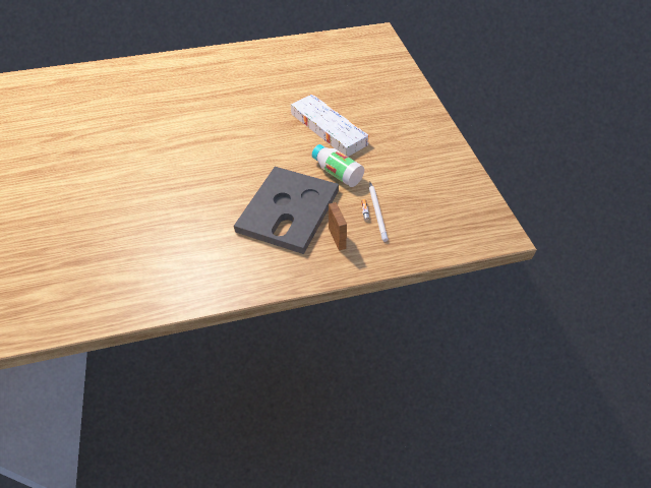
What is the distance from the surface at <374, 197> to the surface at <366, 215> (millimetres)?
about 46 mm
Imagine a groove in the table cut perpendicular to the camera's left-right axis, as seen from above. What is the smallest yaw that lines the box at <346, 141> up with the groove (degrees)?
about 38°
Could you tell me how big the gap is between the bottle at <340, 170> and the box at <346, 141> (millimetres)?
about 22 mm
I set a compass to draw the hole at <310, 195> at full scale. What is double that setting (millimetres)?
about 33 mm
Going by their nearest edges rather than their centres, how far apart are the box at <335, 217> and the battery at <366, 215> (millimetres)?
about 51 mm
